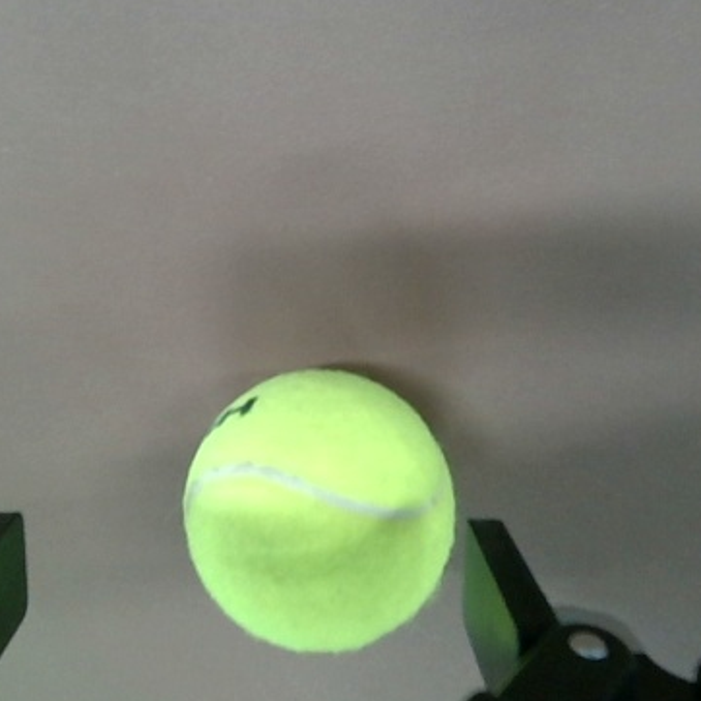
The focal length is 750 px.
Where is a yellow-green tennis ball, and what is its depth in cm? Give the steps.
Pixel: (320, 500)
Edge pixels: (184, 511), (454, 511)
Size in pixels = 454 - 184 = 270 px
Actual size ≈ 5.5 cm
Distance from the camera = focal length * actual size / size in pixels = 750 * 5.5 / 270 = 15.3 cm
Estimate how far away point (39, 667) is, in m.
0.263
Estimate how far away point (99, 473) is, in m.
0.234
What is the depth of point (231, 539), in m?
0.145
